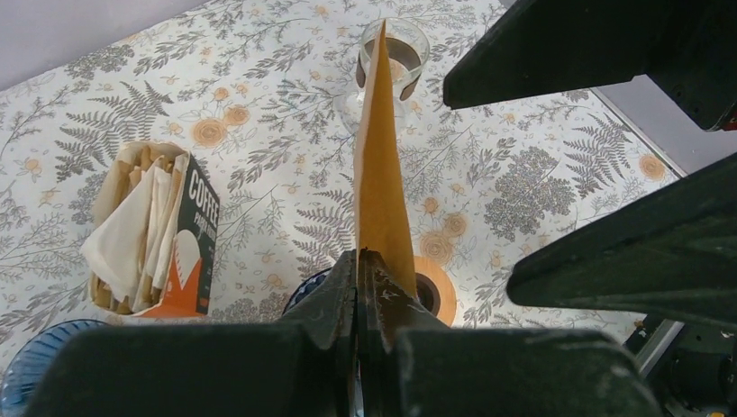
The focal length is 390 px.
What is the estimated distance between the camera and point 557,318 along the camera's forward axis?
470 mm

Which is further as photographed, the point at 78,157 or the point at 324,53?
the point at 324,53

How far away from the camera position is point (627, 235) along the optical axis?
7.3cm

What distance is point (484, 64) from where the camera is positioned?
139 mm

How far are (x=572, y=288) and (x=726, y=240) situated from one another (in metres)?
0.028

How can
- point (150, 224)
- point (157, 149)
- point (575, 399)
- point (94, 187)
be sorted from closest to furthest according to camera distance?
point (575, 399) < point (150, 224) < point (157, 149) < point (94, 187)

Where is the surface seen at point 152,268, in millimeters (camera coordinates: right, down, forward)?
(-168, 47, 300)

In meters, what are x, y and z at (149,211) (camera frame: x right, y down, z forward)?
(-0.178, 0.002, 0.312)

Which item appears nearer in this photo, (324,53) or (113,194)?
(113,194)

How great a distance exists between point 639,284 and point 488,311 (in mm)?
400

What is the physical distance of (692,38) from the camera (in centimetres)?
12.7

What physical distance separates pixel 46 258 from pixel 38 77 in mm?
233

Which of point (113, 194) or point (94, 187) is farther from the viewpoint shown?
point (94, 187)

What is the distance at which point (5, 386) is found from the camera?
30.8 centimetres

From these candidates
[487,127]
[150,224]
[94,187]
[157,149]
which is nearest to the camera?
[150,224]

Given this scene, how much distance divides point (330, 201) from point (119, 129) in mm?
270

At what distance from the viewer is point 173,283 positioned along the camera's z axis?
0.315 metres

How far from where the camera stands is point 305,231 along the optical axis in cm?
45.9

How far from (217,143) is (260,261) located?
16.0cm

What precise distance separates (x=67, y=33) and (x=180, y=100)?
14.7cm

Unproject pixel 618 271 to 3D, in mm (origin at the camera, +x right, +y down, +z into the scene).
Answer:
(52, 13, 79)

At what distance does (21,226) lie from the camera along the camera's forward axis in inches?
16.31

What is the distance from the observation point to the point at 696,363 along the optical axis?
433 millimetres
